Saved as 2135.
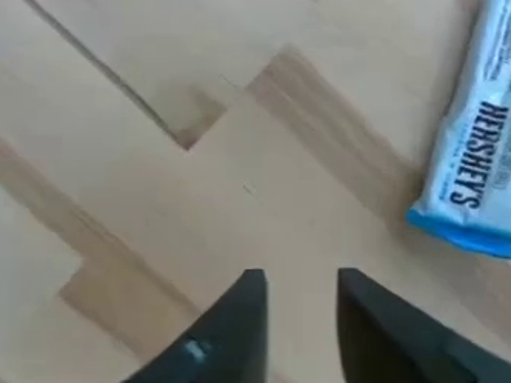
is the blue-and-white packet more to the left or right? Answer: right
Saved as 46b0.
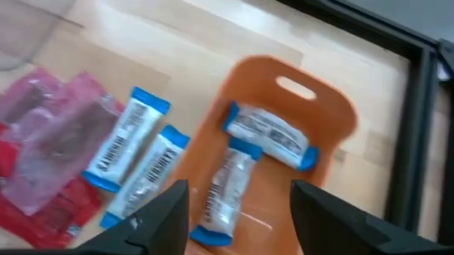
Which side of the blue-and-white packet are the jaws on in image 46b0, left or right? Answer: right
